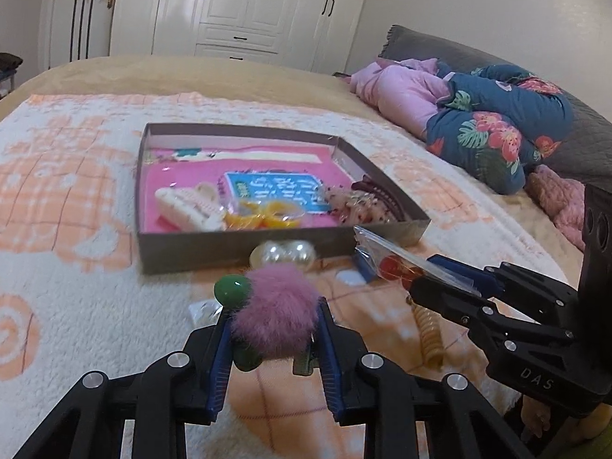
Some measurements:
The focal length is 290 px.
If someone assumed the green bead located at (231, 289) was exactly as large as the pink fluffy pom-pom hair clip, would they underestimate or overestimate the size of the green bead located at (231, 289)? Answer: overestimate
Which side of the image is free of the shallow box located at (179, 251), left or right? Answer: right
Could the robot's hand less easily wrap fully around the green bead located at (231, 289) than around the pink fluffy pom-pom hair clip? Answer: no
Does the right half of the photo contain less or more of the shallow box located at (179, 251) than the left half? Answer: less
